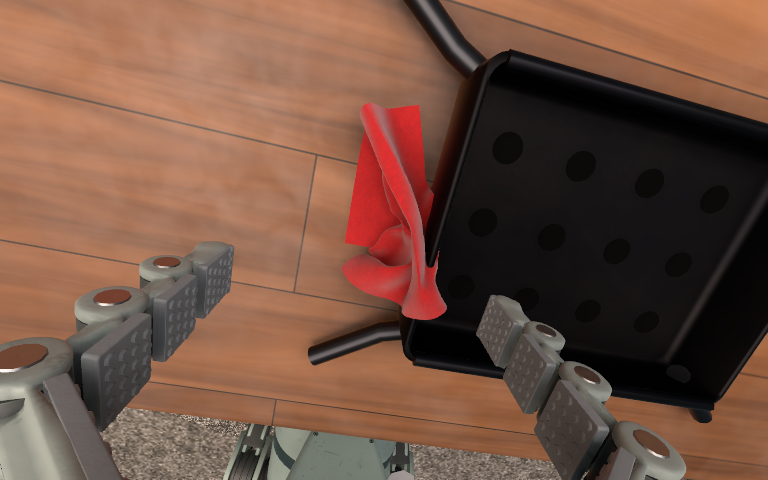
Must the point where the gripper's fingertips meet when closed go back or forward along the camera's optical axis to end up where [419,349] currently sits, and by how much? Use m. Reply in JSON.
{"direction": "forward", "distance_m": 0.088}

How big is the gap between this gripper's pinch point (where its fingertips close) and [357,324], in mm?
133

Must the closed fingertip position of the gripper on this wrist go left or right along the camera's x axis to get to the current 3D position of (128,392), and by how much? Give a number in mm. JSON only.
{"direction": "left", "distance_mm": 55}

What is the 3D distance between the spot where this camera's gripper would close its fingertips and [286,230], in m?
0.118

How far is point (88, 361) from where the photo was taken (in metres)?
0.069

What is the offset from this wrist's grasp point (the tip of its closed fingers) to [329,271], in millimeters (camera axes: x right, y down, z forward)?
(-34, 1, 107)

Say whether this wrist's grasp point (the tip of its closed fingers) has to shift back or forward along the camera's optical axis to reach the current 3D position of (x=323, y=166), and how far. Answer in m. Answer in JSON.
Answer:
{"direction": "forward", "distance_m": 0.081}

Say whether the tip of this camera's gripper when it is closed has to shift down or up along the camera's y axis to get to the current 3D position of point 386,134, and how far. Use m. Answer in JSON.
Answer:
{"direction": "up", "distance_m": 0.088}

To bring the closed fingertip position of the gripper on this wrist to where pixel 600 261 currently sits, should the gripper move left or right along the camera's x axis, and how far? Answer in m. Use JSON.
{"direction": "right", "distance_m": 0.183}

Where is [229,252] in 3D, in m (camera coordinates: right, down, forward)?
(-0.063, 0.005, 0.132)

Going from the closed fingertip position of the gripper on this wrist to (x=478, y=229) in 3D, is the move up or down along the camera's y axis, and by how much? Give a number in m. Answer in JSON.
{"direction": "up", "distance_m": 0.032}

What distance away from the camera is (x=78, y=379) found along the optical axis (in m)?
0.075

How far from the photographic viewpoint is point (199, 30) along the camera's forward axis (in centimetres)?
19.8

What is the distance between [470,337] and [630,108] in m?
0.195

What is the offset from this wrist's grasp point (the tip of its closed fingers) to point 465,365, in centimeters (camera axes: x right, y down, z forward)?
(6.6, 6.3, 7.7)

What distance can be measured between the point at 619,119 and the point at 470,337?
0.193 meters

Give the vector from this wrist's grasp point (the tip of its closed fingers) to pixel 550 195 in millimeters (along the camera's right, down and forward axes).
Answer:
(132, -57, 92)

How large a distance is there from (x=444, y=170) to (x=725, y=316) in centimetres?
26.2

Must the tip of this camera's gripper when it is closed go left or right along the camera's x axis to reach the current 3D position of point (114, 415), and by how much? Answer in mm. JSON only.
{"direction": "left", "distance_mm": 56}

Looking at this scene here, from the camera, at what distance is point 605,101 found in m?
0.203
